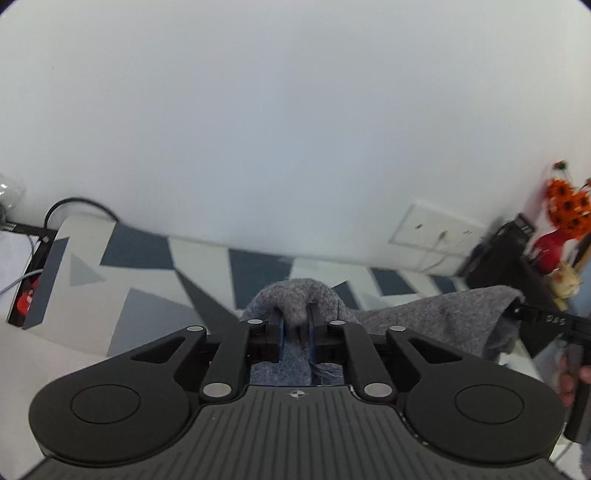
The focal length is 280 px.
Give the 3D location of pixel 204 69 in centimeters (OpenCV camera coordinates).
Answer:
(-10.6, -20.3, 25.5)

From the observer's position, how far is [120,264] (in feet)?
1.03

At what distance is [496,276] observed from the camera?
0.54 metres

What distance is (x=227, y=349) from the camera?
8.1 cm

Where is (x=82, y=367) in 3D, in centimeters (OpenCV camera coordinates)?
(-22.1, 12.5, 19.8)

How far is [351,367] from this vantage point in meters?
0.07

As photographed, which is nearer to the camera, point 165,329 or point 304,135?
point 165,329

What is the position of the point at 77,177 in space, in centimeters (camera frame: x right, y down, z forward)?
(-29.8, -9.4, 27.6)

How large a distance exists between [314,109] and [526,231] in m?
0.55

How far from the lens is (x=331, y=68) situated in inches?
11.27

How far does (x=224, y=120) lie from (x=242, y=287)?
0.729ft

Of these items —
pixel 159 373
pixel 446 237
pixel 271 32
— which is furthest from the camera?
pixel 446 237

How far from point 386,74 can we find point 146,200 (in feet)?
1.22

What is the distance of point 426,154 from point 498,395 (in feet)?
1.41

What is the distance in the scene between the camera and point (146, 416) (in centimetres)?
4.5

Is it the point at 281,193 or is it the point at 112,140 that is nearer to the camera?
the point at 112,140

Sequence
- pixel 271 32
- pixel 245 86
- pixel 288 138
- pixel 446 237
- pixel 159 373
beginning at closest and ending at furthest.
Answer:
pixel 159 373 < pixel 271 32 < pixel 245 86 < pixel 288 138 < pixel 446 237

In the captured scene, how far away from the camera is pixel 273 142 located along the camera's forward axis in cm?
34.0

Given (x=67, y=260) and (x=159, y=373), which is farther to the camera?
(x=67, y=260)

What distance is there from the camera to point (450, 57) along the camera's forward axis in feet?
0.98

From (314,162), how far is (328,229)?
12.0 cm

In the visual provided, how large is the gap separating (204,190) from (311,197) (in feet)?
0.51

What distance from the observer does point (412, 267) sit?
0.56 meters
